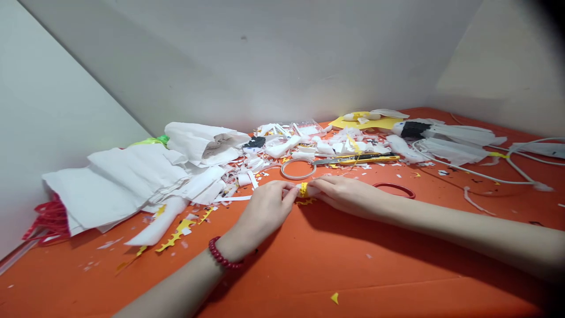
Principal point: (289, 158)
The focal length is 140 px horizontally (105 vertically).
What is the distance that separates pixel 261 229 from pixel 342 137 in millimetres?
384

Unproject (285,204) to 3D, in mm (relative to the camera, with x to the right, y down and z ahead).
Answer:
(-6, 86, 194)

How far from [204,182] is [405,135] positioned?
1.662ft

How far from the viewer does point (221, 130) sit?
359 millimetres

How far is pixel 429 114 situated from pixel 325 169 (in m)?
0.464

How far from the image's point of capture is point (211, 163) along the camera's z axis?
1.177 feet

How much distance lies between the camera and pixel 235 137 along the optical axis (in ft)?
1.478

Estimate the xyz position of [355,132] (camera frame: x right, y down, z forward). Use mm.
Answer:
(204, -107, 430)

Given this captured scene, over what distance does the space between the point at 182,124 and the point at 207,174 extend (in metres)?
0.236

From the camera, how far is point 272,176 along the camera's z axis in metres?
0.331

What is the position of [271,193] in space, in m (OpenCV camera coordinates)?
(-0.025, 0.062, 0.182)

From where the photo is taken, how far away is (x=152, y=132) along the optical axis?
1.800ft

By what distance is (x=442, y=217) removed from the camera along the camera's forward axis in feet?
0.494

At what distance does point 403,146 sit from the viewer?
0.320 meters

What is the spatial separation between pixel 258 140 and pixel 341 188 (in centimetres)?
34.6

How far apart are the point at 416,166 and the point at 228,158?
452 millimetres

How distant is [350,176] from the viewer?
11.57 inches

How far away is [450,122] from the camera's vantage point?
40.3cm

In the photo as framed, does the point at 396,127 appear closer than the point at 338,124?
Yes
